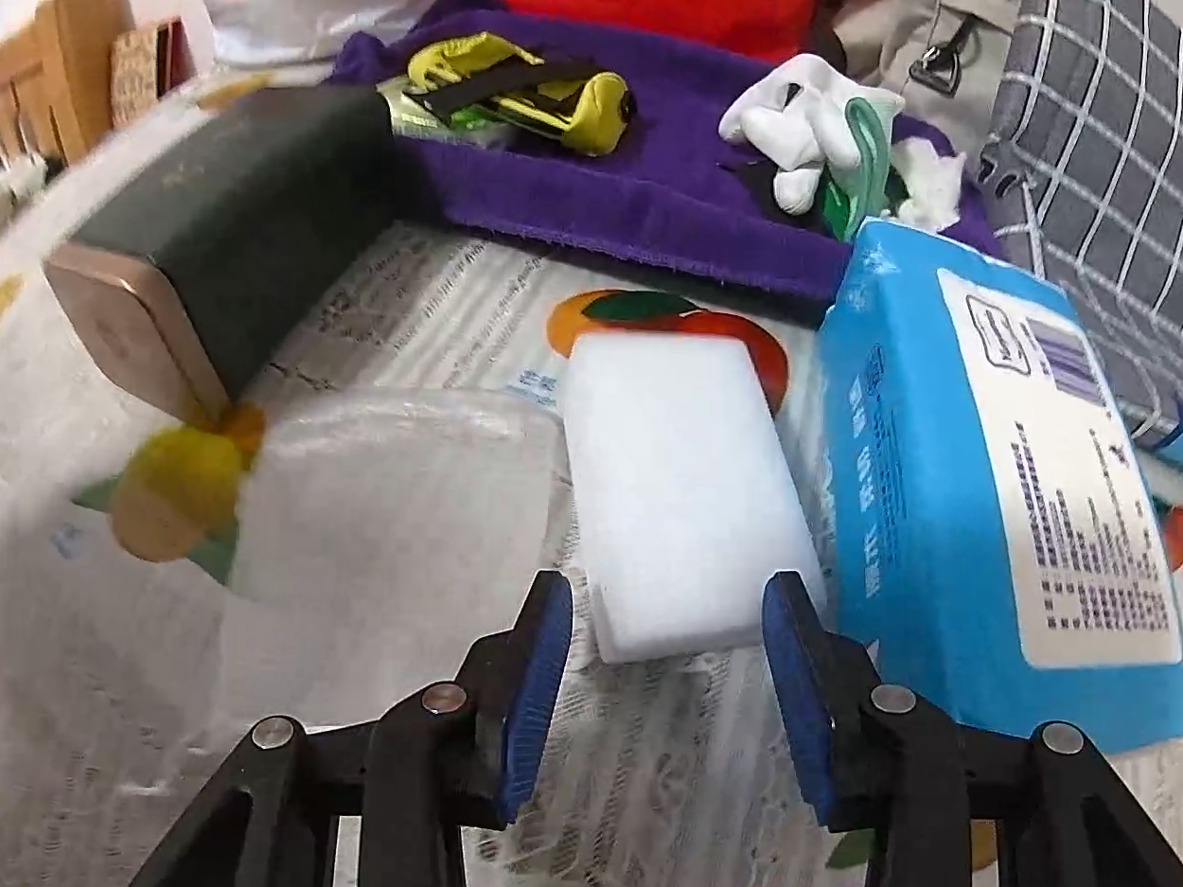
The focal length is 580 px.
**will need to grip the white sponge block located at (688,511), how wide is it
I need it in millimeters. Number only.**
53

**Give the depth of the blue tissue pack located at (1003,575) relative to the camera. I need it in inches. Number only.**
3.9

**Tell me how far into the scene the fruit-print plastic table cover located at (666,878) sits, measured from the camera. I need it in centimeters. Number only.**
10.3

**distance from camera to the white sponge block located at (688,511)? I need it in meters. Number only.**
0.132

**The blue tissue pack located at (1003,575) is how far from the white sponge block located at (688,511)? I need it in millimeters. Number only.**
71

